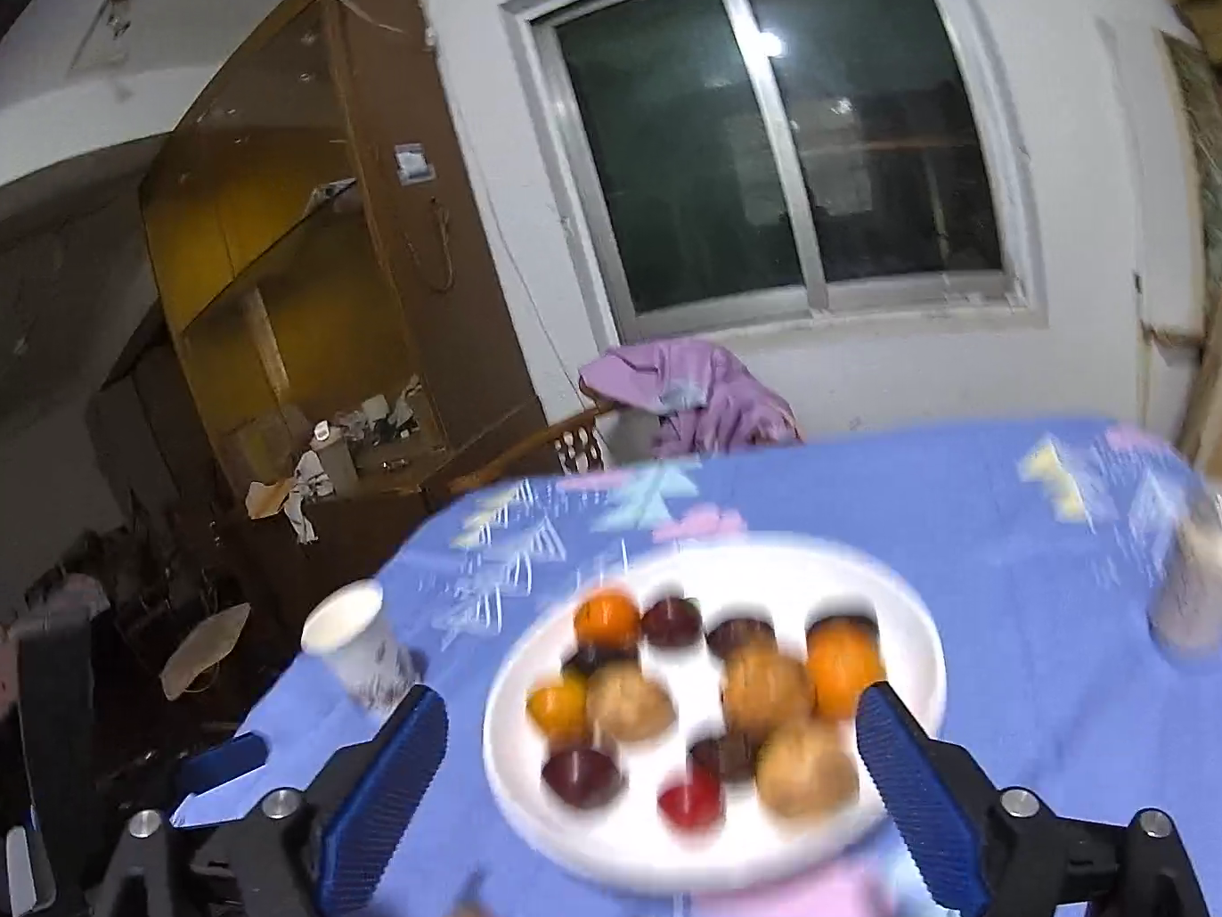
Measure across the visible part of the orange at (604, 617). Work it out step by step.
Physical span ≈ 4.3 cm
Opposite edges: (574, 617), (639, 617)
Apparent span = 639 - 574 = 65 px
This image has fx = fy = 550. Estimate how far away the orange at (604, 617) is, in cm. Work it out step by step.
Distance from the camera = focal length * physical span / apparent span = 550 * 4.3 / 65 = 36.4 cm
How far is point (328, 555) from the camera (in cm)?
131.1
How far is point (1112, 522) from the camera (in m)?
0.33
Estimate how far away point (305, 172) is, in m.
0.95
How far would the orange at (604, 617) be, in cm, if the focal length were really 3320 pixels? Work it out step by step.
Distance from the camera = focal length * physical span / apparent span = 3320 * 4.3 / 65 = 219.6 cm
